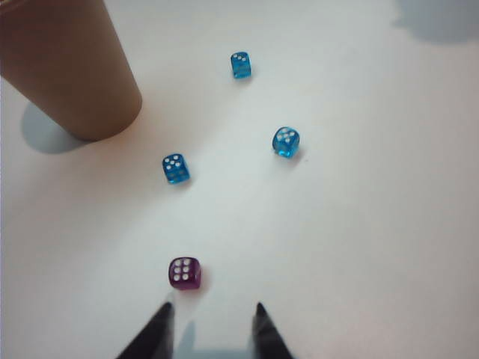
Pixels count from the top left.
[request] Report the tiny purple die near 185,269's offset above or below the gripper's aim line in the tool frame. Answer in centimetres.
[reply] down 2.8 centimetres
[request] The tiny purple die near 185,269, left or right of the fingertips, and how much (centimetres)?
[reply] left 1.8 centimetres
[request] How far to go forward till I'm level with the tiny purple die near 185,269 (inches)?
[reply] around 1.9 inches
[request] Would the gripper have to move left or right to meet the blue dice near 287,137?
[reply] right
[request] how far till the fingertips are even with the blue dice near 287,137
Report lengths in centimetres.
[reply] around 10.3 centimetres
